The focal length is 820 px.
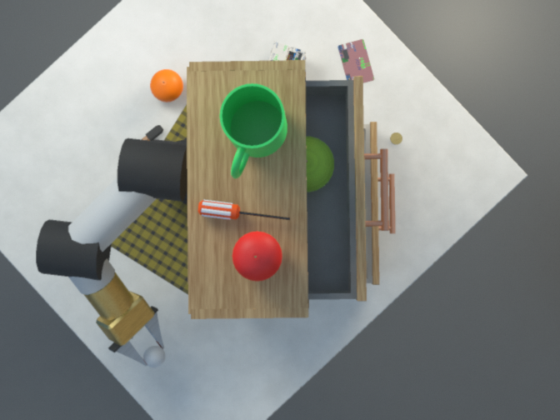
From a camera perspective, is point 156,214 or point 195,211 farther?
point 156,214

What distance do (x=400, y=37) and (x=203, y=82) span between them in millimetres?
1395

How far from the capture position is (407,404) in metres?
2.323

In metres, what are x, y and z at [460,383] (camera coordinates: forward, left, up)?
(2.320, -0.515, -0.496)

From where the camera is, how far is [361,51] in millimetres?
1620

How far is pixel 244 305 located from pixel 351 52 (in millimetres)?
725

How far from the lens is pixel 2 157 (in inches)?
64.54

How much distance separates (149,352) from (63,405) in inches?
39.60

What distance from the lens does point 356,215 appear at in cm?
109.0

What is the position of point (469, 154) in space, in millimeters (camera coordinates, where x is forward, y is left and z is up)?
(1604, -374, 109)

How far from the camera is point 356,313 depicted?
63.00 inches

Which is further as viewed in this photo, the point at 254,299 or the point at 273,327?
the point at 273,327

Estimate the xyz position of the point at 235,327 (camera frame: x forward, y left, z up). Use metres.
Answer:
(1.608, 0.087, -0.231)

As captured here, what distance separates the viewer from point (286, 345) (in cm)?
160.3

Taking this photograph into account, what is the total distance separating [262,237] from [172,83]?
0.641 meters

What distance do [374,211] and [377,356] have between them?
0.932 metres

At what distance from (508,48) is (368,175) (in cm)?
104.8

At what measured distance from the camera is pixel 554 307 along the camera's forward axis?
2.318m

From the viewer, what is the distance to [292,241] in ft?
3.526

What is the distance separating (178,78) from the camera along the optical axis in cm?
158.7
